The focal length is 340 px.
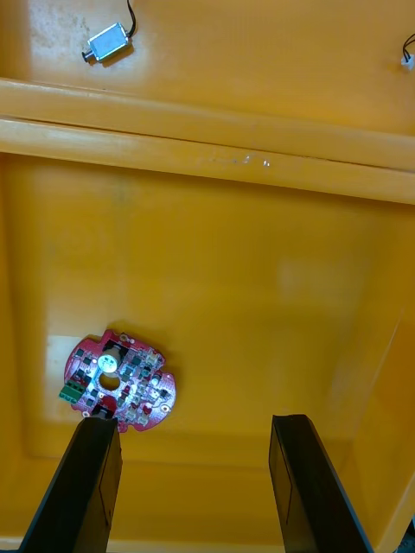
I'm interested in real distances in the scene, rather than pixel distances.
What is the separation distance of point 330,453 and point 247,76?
0.327m

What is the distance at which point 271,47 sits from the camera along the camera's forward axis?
0.647 ft

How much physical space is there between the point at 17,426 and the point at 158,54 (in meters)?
0.302

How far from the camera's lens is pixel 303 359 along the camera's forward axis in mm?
279

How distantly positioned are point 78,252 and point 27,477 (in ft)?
0.688

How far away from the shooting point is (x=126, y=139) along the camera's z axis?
153 millimetres

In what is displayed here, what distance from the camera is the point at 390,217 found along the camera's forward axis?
0.780 ft

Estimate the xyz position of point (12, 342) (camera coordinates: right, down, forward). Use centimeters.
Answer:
(-14.3, 5.7, 25.8)

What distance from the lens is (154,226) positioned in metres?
0.234

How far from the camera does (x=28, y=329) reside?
0.850 feet

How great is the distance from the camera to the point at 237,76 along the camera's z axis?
202mm

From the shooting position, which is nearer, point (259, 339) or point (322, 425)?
point (259, 339)

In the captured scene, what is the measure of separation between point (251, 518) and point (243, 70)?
340 millimetres

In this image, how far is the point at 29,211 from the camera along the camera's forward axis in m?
0.227

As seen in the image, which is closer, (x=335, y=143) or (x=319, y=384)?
(x=335, y=143)

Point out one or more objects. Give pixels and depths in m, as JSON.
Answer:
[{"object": "circuit board", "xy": [118, 390], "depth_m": 0.272}]

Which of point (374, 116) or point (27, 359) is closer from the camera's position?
point (374, 116)

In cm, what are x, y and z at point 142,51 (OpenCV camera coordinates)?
(-3.3, -12.6, 19.5)
